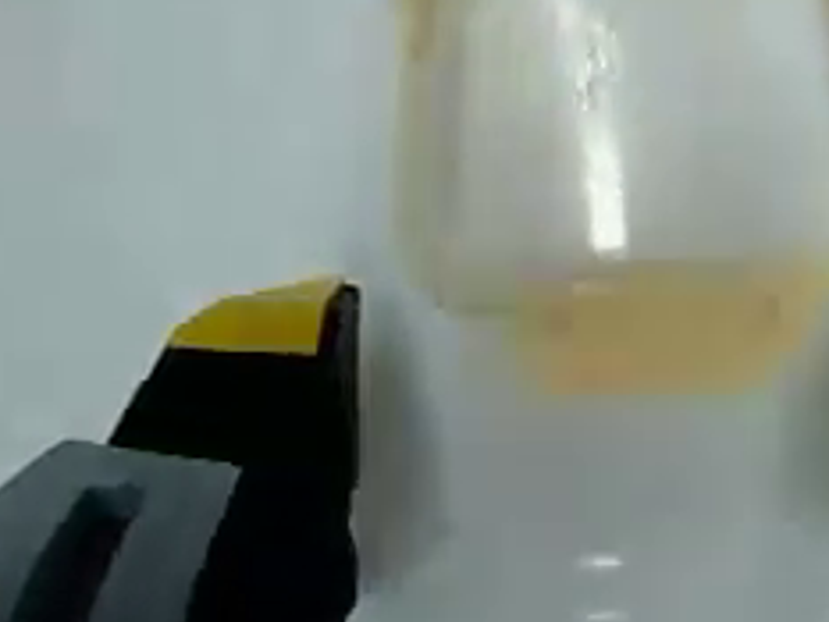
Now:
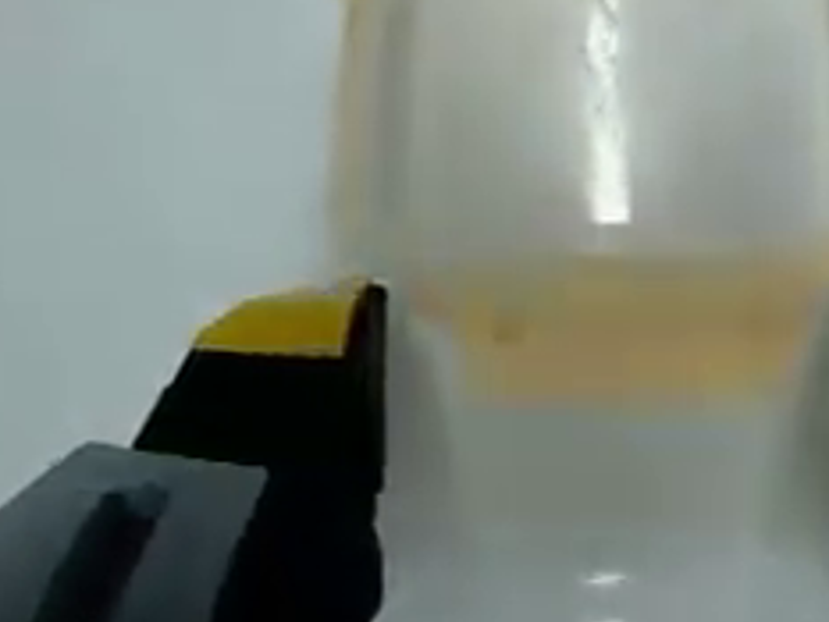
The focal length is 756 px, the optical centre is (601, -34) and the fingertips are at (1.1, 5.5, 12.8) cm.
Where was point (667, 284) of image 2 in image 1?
[677, 286]
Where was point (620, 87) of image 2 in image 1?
[624, 108]
